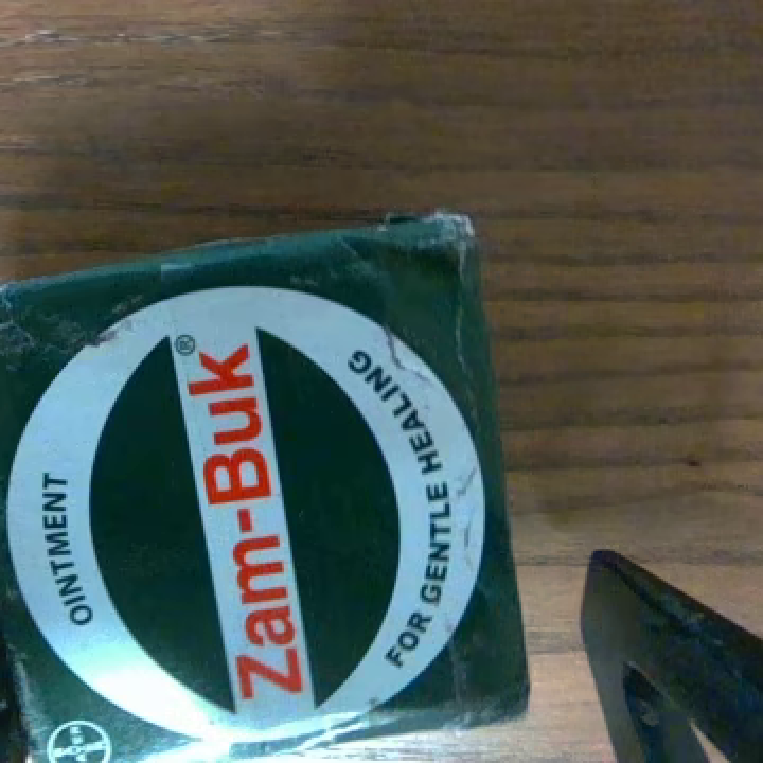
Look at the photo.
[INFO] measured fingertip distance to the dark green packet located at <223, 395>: 4 centimeters.
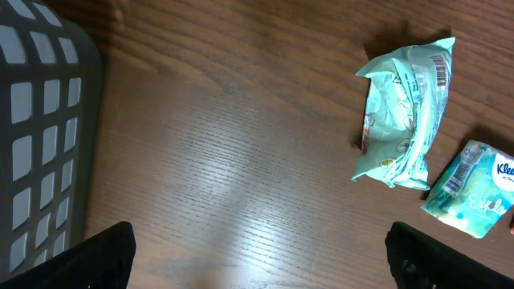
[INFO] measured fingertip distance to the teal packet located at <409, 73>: 16 centimeters.
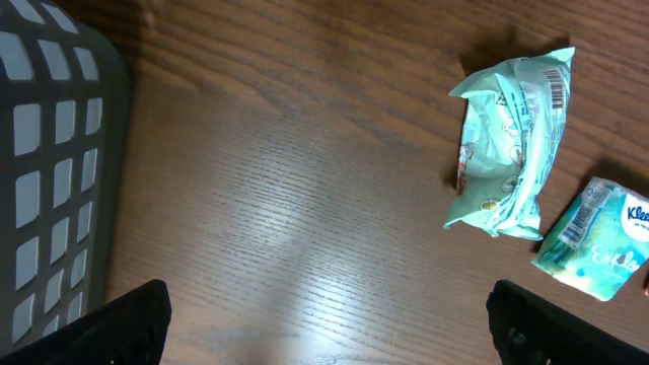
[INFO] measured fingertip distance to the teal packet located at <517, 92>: 16 centimeters.
